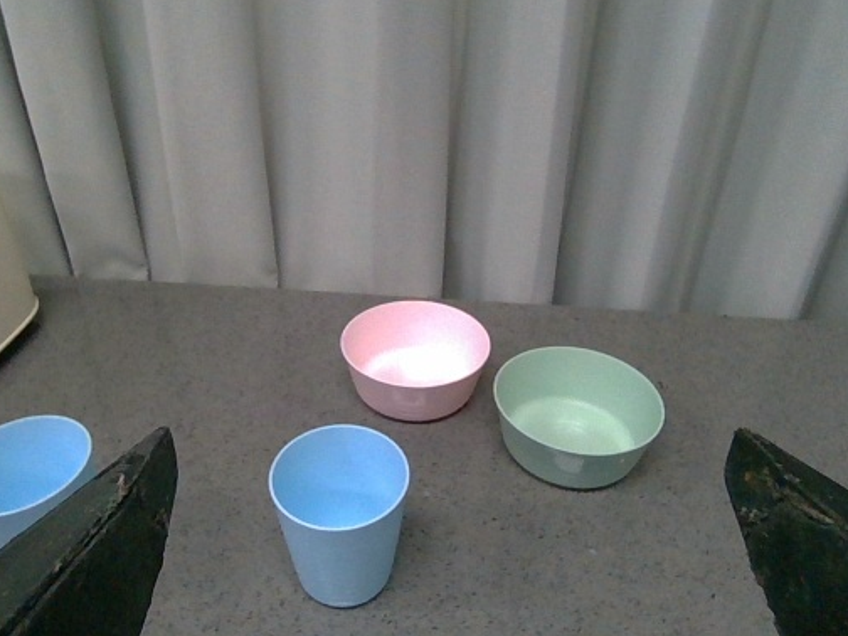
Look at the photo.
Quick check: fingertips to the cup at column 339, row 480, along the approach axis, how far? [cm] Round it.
22cm
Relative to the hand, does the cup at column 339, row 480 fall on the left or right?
Left
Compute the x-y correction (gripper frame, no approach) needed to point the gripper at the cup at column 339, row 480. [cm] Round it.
4cm to the left; 23cm down
